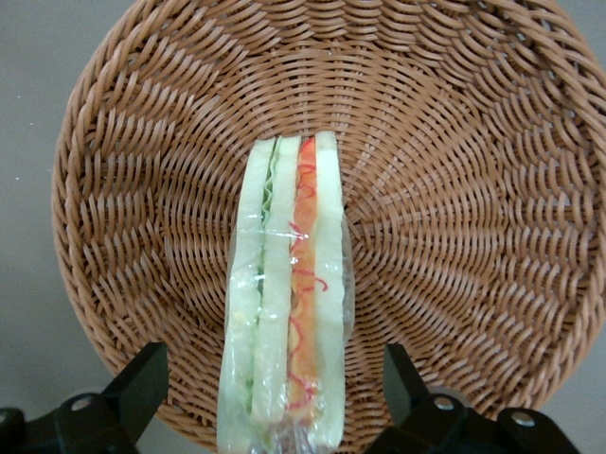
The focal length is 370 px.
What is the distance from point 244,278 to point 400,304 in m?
0.118

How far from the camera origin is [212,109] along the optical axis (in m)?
0.217

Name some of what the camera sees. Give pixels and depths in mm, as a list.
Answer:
- wrapped sandwich (285,285): 154 mm

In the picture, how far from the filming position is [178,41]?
183 mm

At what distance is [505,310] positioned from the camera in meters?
0.223

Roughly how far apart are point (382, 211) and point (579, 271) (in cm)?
10.6

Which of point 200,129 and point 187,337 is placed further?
point 187,337

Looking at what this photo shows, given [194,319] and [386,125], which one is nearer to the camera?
[386,125]

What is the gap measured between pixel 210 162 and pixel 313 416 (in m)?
0.155

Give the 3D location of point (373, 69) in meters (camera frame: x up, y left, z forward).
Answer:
(0.092, -0.038, 0.207)

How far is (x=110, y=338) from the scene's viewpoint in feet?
0.693

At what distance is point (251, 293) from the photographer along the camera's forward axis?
0.154 meters

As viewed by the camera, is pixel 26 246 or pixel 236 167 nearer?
pixel 236 167

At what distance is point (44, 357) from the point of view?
27.8 cm

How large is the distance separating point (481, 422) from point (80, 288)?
0.202 meters

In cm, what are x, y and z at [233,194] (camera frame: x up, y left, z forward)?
(2.3, 4.4, 22.5)

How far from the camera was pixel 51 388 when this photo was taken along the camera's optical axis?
0.285 m

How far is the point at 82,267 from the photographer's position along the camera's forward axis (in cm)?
20.3
